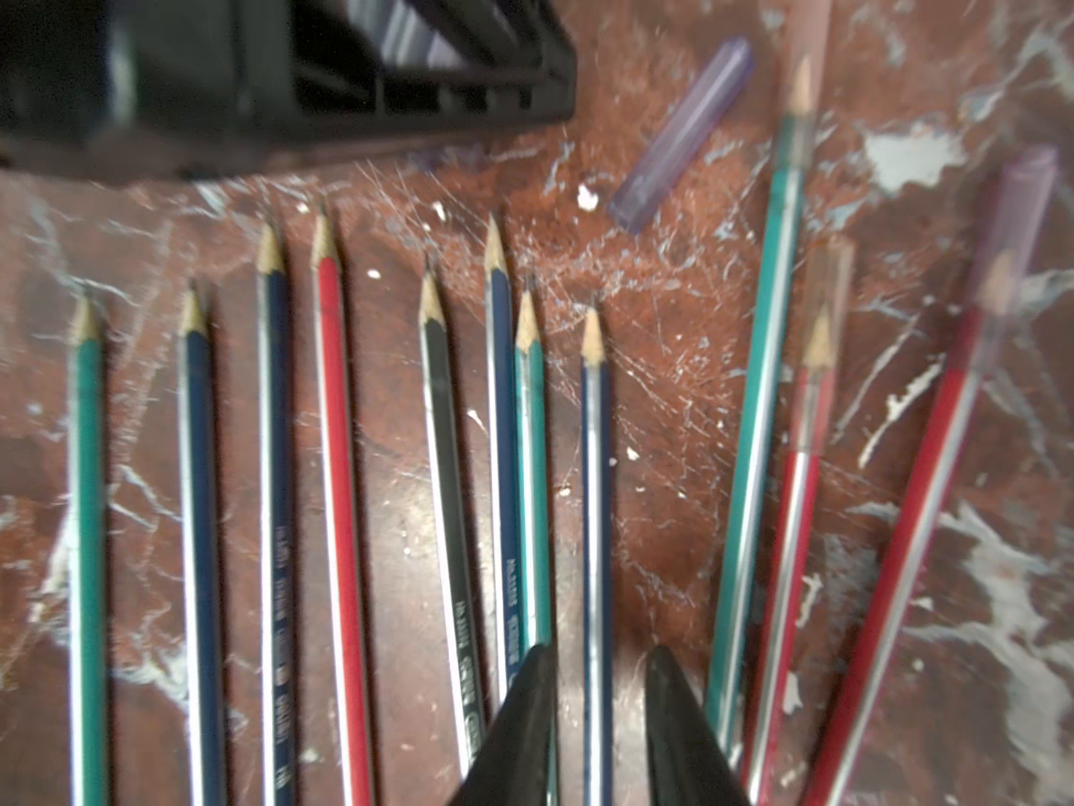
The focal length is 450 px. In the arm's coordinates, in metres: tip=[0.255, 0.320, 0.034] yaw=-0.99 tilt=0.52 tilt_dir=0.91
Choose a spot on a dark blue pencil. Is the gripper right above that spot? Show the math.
Dark blue pencil: pixel (205, 664)
Spot straight below the gripper: (615, 620)
Offset right in the image: about -0.123 m
Offset up in the image: about -0.021 m
Image right, in the arm's axes = (cos(yaw), sin(yaw)) = (cos(-0.99), sin(-0.99)) = (0.549, -0.836)
Image up, in the arm's axes = (-sin(yaw), cos(yaw)) = (0.836, 0.549)
Move = offset right * image right + offset up * image up = -0.123 * (0.549, -0.836) + (-0.021) * (0.836, 0.549) = (-0.085, 0.091) m
New position = tip + move = (0.255, 0.320) + (-0.085, 0.091) = (0.170, 0.411) m
Distance to move = sqrt((-0.085)^2 + 0.091^2) = 0.125 m
Lined up (within 0.02 m)? 0.125 >= 0.02, so no
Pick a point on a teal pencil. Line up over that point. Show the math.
Teal pencil: pixel (531, 421)
Spot straight below the gripper: (615, 620)
Offset right in the image: about -0.021 m
Offset up in the image: about 0.048 m
Image right, in the arm's axes = (cos(yaw), sin(yaw)) = (cos(-0.99), sin(-0.99)) = (0.549, -0.836)
Image up, in the arm's axes = (-sin(yaw), cos(yaw)) = (0.836, 0.549)
Move = offset right * image right + offset up * image up = -0.021 * (0.549, -0.836) + 0.048 * (0.836, 0.549) = (0.029, 0.044) m
New position = tip + move = (0.255, 0.320) + (0.029, 0.044) = (0.284, 0.364) m
Distance to move = sqrt(0.029^2 + 0.044^2) = 0.053 m
Lined up already (within 0.02 m)? 0.053 >= 0.02, so no
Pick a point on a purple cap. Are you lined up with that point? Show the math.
Purple cap: pixel (724, 76)
Spot straight below the gripper: (615, 620)
Offset right in the image: about 0.027 m
Offset up in the image: about 0.127 m
Image right, in the arm's axes = (cos(yaw), sin(yaw)) = (cos(-0.99), sin(-0.99)) = (0.549, -0.836)
Image up, in the arm's axes = (-sin(yaw), cos(yaw)) = (0.836, 0.549)
Move = offset right * image right + offset up * image up = 0.027 * (0.549, -0.836) + 0.127 * (0.836, 0.549) = (0.121, 0.047) m
New position = tip + move = (0.255, 0.320) + (0.121, 0.047) = (0.376, 0.367) m
Distance to move = sqrt(0.121^2 + 0.047^2) = 0.130 m
Lined up (within 0.02 m)? 0.130 >= 0.02, so no
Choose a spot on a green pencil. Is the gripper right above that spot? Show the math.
Green pencil: pixel (88, 726)
Spot straight below the gripper: (615, 620)
Offset right in the image: about -0.168 m
Offset up in the image: about -0.044 m
Image right, in the arm's axes = (cos(yaw), sin(yaw)) = (cos(-0.99), sin(-0.99)) = (0.549, -0.836)
Image up, in the arm's axes = (-sin(yaw), cos(yaw)) = (0.836, 0.549)
Move = offset right * image right + offset up * image up = -0.168 * (0.549, -0.836) + (-0.044) * (0.836, 0.549) = (-0.129, 0.116) m
New position = tip + move = (0.255, 0.320) + (-0.129, 0.116) = (0.126, 0.436) m
Distance to move = sqrt((-0.129)^2 + 0.116^2) = 0.173 m
Lined up (within 0.02 m)? 0.173 >= 0.02, so no
